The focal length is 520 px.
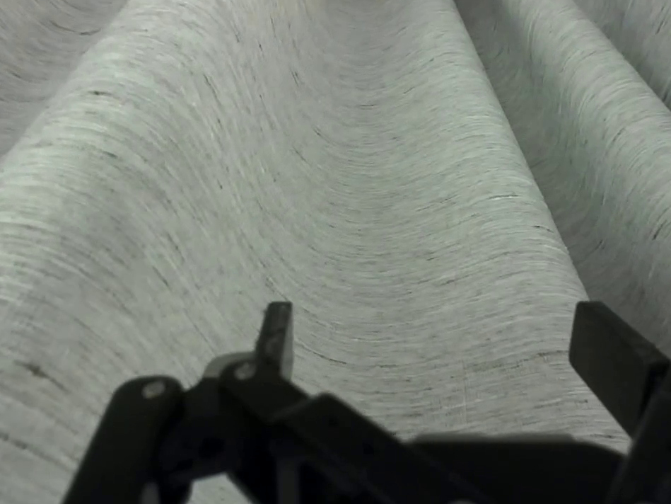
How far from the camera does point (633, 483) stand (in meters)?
0.075

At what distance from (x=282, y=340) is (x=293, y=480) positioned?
4.0cm

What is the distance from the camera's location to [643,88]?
1.462 ft

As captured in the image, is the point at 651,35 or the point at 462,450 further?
the point at 651,35

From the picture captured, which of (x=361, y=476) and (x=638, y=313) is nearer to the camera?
(x=361, y=476)

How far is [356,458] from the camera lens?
0.083 meters

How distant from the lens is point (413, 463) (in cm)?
8.0

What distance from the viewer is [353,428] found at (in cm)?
9.0

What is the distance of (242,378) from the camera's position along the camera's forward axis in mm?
113

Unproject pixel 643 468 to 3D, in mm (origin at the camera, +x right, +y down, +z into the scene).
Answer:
(46, 33, 79)

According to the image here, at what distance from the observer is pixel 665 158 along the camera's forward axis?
14.86 inches

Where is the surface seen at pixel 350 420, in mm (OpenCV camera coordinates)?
(3, 30, 92)

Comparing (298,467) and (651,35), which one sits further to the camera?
(651,35)

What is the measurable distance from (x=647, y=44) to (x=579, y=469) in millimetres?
523

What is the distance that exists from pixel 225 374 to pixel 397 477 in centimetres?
5.0

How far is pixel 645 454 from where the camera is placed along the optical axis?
0.083 metres

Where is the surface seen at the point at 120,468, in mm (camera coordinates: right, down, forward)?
(-36, 36, 86)

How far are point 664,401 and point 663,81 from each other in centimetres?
46.8

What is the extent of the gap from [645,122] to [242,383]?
0.411 m

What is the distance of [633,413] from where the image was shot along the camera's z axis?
0.425 ft

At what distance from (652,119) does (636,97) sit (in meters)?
0.031
